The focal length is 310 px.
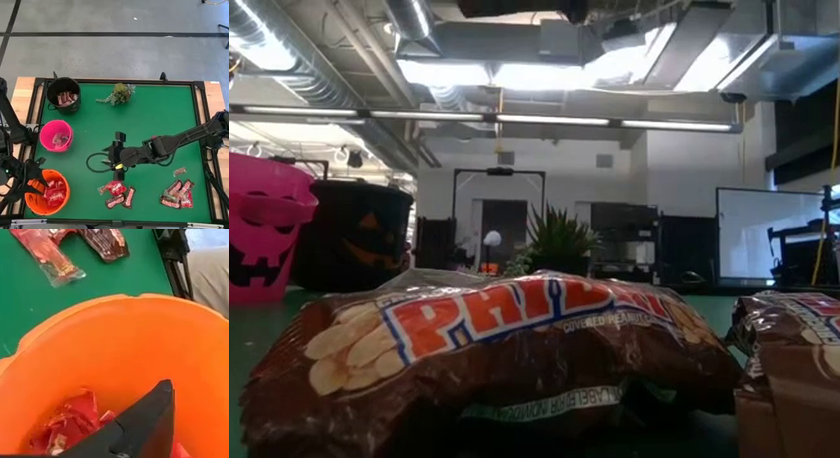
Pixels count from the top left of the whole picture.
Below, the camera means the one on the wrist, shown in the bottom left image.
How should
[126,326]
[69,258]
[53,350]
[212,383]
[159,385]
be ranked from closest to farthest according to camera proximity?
[159,385] < [53,350] < [126,326] < [212,383] < [69,258]

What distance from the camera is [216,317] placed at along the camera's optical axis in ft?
0.62

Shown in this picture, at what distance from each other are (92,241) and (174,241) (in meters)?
0.10

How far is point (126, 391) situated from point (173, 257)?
0.21 meters

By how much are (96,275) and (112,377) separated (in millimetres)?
155

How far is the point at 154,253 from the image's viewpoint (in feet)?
1.29

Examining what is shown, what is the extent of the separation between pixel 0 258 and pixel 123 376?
19.1cm

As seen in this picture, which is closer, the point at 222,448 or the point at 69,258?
the point at 222,448

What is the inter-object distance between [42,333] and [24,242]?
23.5cm

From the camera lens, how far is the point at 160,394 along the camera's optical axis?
0.299 feet

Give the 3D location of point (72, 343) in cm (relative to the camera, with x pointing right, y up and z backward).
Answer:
(-2.2, 0.0, -18.1)

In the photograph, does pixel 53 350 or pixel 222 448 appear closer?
pixel 53 350

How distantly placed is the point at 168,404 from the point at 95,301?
0.09 meters

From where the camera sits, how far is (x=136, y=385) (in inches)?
9.89

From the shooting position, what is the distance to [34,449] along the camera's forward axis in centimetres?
22.6

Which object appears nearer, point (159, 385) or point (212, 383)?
point (159, 385)

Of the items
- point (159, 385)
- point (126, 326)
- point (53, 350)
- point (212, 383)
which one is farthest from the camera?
point (212, 383)

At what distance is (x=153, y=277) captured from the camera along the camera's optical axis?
373 millimetres

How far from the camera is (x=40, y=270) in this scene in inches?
13.52

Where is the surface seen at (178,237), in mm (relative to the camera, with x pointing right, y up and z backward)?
(78, 131, -371)

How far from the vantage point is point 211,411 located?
0.23 m

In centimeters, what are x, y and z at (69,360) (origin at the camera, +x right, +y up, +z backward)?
(-2.5, -1.0, -19.5)

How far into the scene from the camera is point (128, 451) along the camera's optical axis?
0.203 feet
